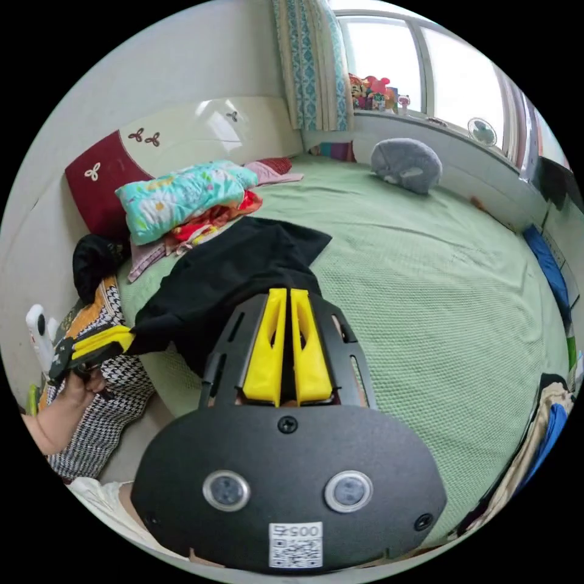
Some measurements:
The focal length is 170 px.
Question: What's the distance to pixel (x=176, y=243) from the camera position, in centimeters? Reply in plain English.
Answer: Approximately 49.3 centimetres.

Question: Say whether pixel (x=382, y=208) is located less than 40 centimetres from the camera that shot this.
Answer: No

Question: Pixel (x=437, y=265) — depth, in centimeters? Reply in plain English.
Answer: It's 33.5 centimetres away.

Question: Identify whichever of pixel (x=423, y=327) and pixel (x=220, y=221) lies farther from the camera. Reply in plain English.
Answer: Pixel (x=220, y=221) is the more distant one.

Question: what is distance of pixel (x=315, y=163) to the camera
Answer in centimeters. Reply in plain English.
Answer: Depth: 104.1 centimetres.

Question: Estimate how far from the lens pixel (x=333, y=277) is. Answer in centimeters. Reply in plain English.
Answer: Roughly 34.5 centimetres.

